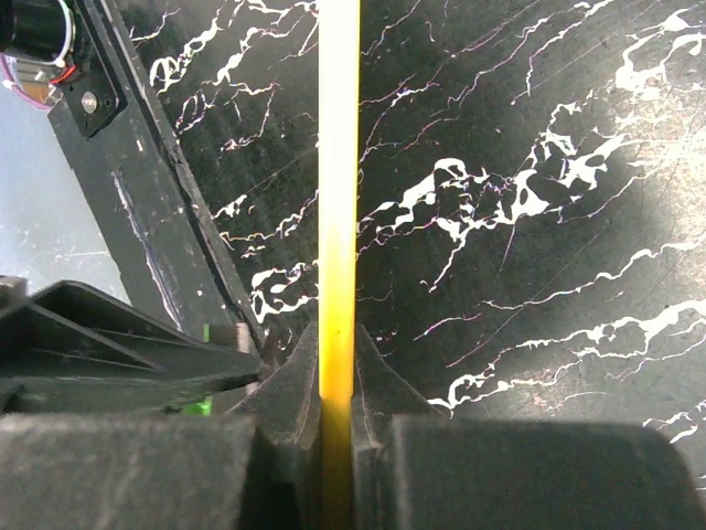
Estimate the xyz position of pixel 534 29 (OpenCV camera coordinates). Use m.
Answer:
(0.104, -0.135, 0.275)

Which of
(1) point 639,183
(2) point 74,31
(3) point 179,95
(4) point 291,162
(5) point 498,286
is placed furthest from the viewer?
(2) point 74,31

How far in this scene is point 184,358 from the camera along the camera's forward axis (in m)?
0.17

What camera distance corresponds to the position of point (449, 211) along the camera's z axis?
318 mm

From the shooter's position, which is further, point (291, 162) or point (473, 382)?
point (291, 162)

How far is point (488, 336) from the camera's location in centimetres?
32.1

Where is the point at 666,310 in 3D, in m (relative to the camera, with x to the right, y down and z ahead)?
(0.177, 0.026, 0.271)

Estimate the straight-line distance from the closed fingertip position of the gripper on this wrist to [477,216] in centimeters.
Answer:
19.1

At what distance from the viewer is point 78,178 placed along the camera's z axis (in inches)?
19.40

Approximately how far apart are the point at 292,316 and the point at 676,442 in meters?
0.27

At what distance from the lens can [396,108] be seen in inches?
12.63

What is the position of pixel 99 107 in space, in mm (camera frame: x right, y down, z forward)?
(-243, -151, 453)

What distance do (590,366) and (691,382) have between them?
0.05 meters

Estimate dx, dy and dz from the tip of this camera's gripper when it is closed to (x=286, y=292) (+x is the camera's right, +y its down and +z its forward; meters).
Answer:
(-0.045, 0.003, 0.245)

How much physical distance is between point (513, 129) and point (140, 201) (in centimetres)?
34.5

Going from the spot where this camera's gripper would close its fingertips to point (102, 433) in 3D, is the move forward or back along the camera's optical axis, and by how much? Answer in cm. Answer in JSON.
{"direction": "back", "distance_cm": 11.6}

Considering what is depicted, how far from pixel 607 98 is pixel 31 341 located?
0.29 m

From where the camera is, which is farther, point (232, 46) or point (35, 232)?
point (35, 232)

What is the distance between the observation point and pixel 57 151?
1.645ft

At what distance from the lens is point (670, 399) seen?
0.911ft

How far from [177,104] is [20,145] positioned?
0.26 m

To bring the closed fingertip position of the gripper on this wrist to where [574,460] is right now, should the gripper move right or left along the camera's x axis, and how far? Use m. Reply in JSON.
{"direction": "right", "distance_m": 0.026}

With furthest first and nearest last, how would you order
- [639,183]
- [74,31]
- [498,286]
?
[74,31] > [498,286] > [639,183]

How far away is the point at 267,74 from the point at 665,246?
29.0 centimetres

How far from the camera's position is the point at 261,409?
3.16 inches

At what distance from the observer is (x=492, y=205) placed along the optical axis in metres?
0.30
